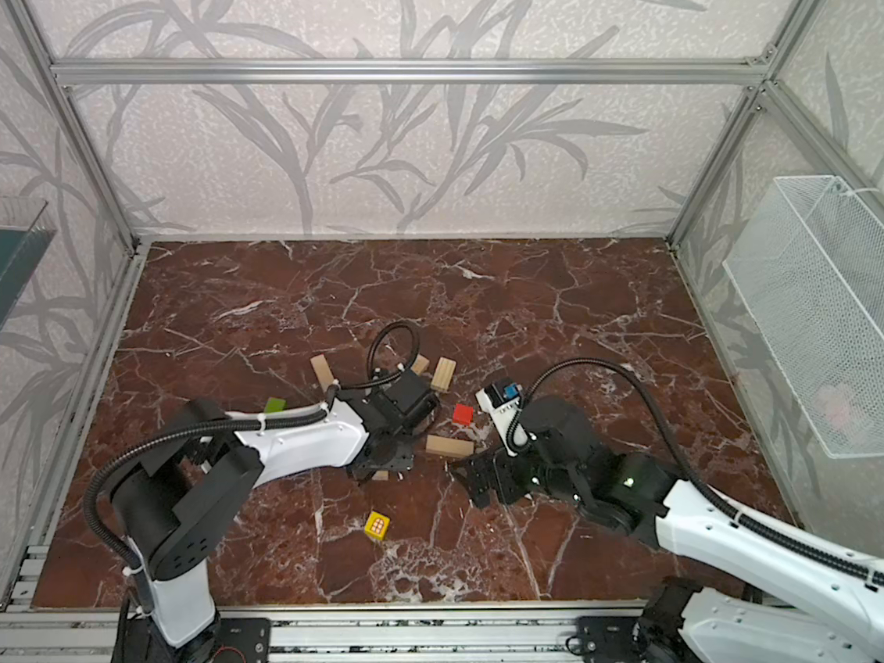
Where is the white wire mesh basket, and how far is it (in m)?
(867, 349), 0.650 m
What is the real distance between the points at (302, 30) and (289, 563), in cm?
82.2
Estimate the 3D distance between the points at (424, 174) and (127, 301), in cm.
65.5
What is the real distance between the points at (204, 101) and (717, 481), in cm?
107.0
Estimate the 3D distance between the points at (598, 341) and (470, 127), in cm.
46.8
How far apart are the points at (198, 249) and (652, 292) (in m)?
0.94
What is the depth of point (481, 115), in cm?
106.2
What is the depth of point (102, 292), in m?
1.19
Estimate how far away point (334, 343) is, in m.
1.07
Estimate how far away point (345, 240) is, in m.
1.25
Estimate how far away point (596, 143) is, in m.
1.11
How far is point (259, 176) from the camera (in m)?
1.16
